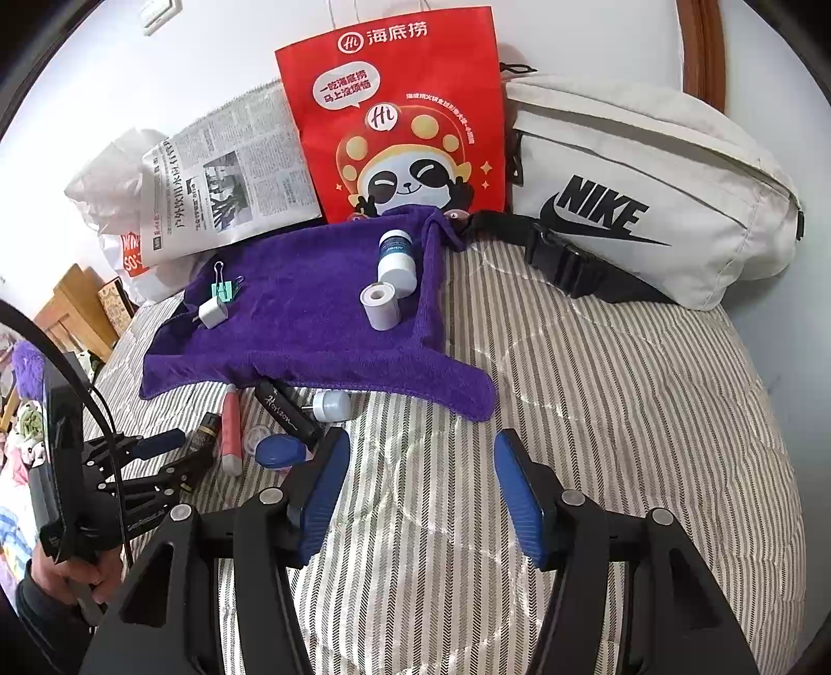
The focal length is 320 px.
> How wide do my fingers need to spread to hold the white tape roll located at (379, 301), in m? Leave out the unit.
0.027
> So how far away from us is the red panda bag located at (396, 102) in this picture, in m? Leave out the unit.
0.255
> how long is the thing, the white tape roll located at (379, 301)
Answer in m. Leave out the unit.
0.041
